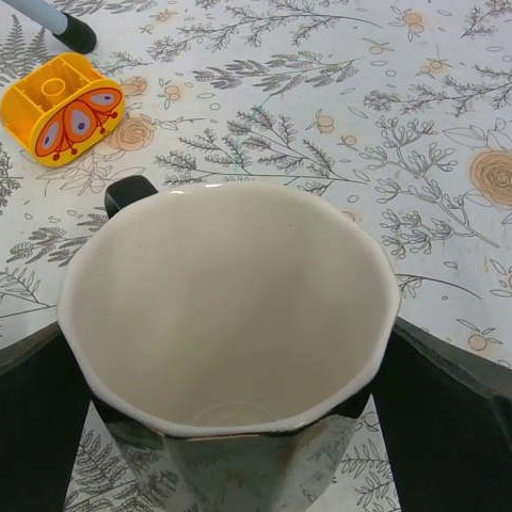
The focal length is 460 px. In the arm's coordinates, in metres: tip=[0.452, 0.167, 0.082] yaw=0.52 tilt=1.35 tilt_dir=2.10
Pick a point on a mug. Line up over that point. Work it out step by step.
Mug: at (228, 304)
Going straight down, the gripper lands at: (229, 317)
Error right in the image ≈ 0.000 m
Error up in the image ≈ 0.004 m
Image right, in the arm's axes = (cos(yaw), sin(yaw)) = (cos(0.52), sin(0.52)) = (0.868, 0.497)
Image up, in the arm's axes = (-sin(yaw), cos(yaw)) = (-0.497, 0.868)
Move = error right × image right + error up × image up = 0.000 × (0.868, 0.497) + 0.004 × (-0.497, 0.868) = (-0.002, 0.003) m
New position = tip + move = (0.452, 0.167) + (-0.002, 0.003) = (0.450, 0.170) m
Length of the move = √((-0.002)² + 0.003²) = 0.004 m
Lined up to begin with (within 0.02 m)? 0.004 < 0.02, so yes
